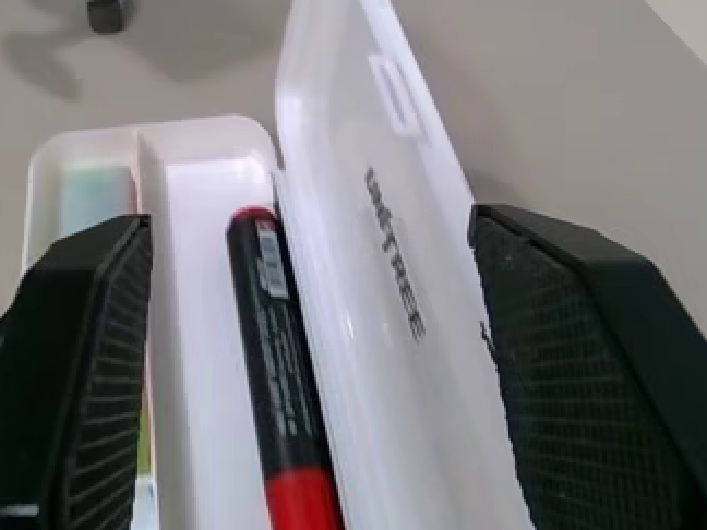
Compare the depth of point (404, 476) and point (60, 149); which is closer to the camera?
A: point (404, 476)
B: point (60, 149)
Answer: A
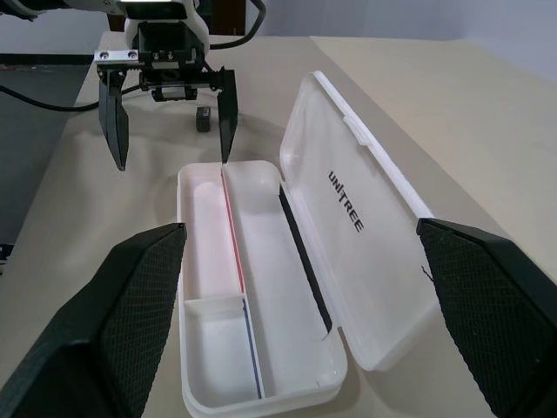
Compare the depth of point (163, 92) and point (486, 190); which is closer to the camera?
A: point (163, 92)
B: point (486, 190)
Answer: A
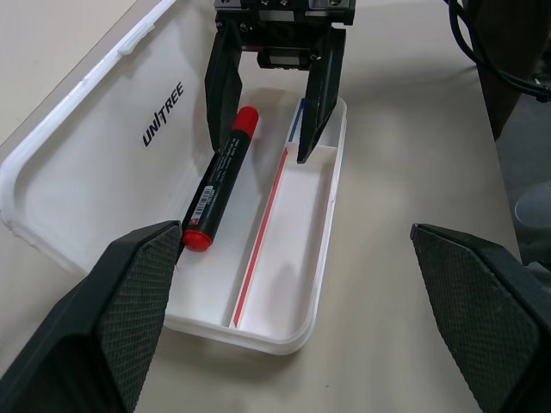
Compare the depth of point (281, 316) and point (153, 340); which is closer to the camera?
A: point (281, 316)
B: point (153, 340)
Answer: B
